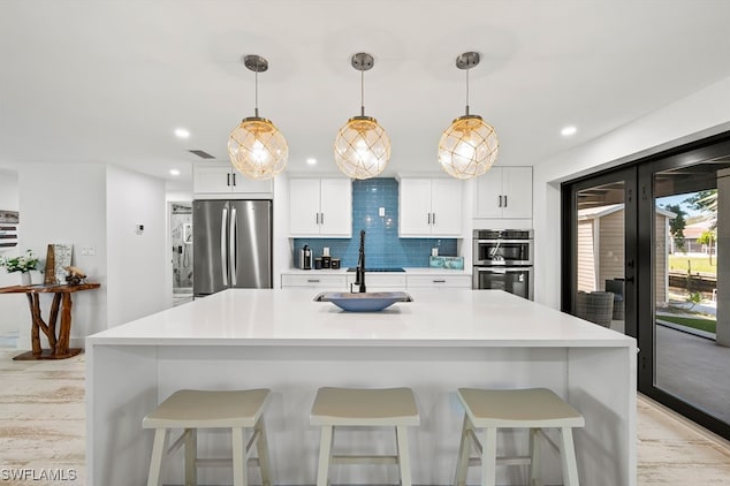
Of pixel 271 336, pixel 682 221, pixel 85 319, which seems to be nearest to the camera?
pixel 271 336

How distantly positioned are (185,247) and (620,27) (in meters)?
8.77

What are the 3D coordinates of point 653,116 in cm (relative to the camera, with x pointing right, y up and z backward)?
(198, 87, -252)

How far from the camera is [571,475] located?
133cm

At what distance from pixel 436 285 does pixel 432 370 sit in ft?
8.62

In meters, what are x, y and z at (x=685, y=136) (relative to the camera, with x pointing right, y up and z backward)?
(2.00, 0.66, -2.28)

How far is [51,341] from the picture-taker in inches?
153

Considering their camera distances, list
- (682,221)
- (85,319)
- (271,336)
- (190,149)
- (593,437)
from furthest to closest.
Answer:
(85,319) → (190,149) → (682,221) → (593,437) → (271,336)

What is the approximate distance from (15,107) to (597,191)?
473 cm

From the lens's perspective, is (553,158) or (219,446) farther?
(553,158)

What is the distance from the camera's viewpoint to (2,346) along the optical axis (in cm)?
433

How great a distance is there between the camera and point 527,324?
1.59 metres

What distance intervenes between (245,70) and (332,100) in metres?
0.60

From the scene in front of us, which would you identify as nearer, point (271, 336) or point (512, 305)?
point (271, 336)

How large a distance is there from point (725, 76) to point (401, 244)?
3.47 meters

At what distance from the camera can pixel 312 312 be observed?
1.86 m

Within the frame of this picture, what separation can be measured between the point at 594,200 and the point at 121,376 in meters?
3.93

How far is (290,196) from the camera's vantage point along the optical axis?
4691 mm

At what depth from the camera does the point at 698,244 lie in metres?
2.49

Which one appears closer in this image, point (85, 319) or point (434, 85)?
point (434, 85)

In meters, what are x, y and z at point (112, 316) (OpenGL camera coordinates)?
(-3.05, -0.88, -4.41)

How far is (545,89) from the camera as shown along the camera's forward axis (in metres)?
2.19

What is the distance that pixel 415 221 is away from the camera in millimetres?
4637
